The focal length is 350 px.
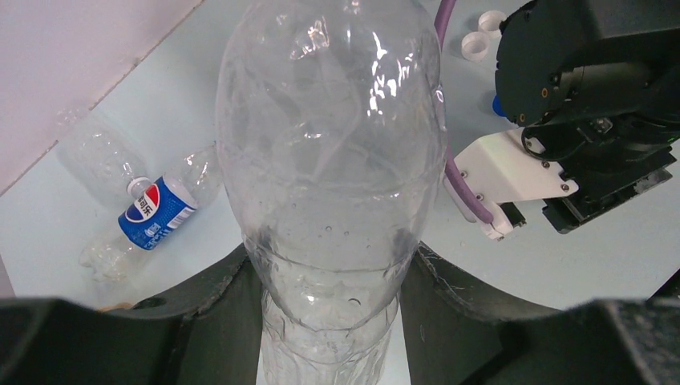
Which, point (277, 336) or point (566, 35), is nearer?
point (277, 336)

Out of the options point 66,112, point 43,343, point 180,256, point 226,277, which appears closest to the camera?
point 43,343

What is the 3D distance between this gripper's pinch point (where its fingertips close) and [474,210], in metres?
0.124

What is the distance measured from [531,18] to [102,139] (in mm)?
585

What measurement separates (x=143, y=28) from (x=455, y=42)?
1.613 ft

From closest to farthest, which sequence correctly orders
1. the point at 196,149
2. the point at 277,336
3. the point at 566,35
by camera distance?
1. the point at 277,336
2. the point at 566,35
3. the point at 196,149

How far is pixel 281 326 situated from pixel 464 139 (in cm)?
33.3

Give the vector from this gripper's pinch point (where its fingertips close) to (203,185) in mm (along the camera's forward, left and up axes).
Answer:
(291, 176, 27)

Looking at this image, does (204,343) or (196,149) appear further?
(196,149)

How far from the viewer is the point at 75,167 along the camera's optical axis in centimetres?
53.6

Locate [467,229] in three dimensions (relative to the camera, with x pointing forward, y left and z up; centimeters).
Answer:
(36.0, -13.0, -3.8)

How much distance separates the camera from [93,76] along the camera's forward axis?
0.557 m

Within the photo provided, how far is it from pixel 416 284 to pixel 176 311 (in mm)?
71

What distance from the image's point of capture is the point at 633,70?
15.2 cm

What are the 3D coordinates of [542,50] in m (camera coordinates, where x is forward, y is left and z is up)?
(0.153, -0.090, 0.064)

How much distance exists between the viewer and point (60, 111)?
0.558 m

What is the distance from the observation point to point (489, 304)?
7.1 centimetres

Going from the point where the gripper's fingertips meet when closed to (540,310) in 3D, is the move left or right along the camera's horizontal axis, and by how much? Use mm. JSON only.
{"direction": "right", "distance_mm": 39}

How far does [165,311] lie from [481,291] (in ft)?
0.224

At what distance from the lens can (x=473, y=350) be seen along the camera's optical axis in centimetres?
6.6

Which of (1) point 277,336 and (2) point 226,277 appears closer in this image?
(2) point 226,277

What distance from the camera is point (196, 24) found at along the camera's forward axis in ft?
1.854

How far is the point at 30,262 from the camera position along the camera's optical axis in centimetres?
50.9

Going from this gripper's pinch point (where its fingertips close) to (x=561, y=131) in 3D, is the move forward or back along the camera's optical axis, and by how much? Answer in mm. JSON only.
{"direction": "forward", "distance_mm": 73}

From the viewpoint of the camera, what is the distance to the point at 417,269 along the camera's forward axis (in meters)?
0.108

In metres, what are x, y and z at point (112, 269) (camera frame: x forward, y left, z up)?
(0.423, 0.285, -0.095)

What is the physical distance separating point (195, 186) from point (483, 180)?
345 mm
